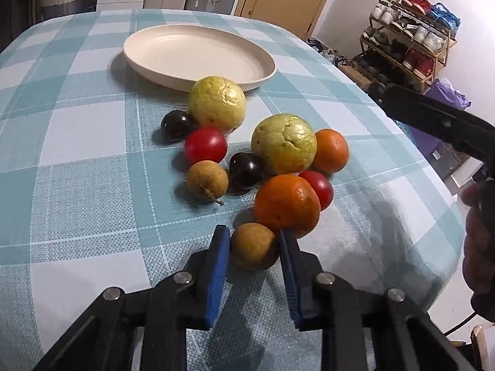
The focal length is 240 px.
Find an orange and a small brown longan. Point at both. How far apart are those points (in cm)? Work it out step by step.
Orange: pixel (286, 206), depth: about 13.4 cm
Small brown longan: pixel (253, 246), depth: about 12.1 cm
Gap in the image plane: about 2.7 cm
Depth gap = 13.4 - 12.1 = 1.3 cm
Distance = sqrt(gap in the image plane^2 + depth gap^2) = sqrt(2.7^2 + 1.3^2) = 3.0 cm
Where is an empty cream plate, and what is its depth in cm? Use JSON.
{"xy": [199, 56], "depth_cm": 31.7}
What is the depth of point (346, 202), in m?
0.217
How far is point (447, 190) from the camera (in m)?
0.335
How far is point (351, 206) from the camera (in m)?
0.215
